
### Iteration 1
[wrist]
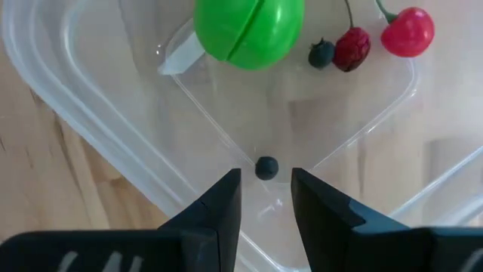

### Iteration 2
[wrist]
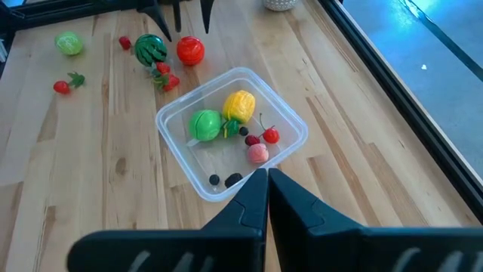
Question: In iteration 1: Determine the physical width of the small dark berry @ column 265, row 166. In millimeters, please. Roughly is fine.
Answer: About 15mm across.

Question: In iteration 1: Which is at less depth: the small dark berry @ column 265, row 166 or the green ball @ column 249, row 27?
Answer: Pretty sure it's the green ball.

